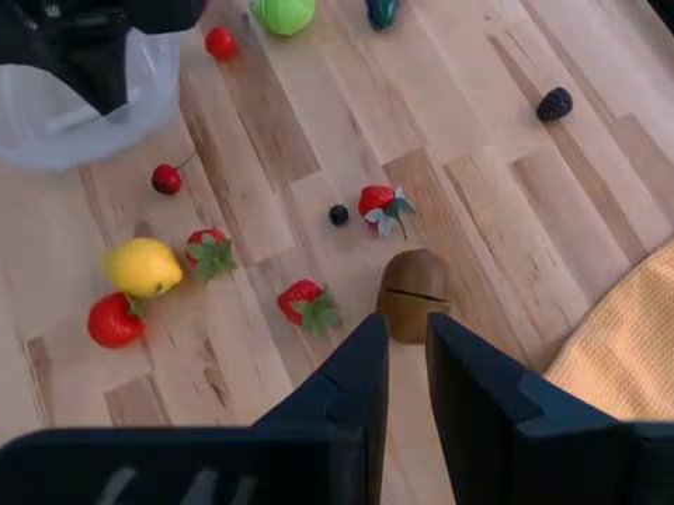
<question>I need the actual distance from the surface at (354,170) to the surface at (388,474), not the on-screen one. (in mm) Just the number.</question>
<answer>230</answer>
<question>Which is the closer of the two, the surface at (354,170) or the surface at (618,369)?</question>
<answer>surface at (618,369)</answer>
<question>I'd like the distance from the camera to the surface at (617,341). (in mm) Just the number.</question>
<answer>307</answer>
<question>Kindly provide the distance between the surface at (172,70) and the surface at (100,125). (in mm) Just the number.</question>
<answer>78</answer>
<question>If I'm looking through this camera, how far away is the surface at (100,125)? (in mm) Just the number.</question>
<answer>380</answer>
<question>Please report the distance between the lens and the surface at (388,474). (in mm) Just the number.</question>
<answer>313</answer>
<question>By what amount is the surface at (172,70) deeper than the surface at (6,56)? (in mm) Just the number.</question>
<answer>112</answer>
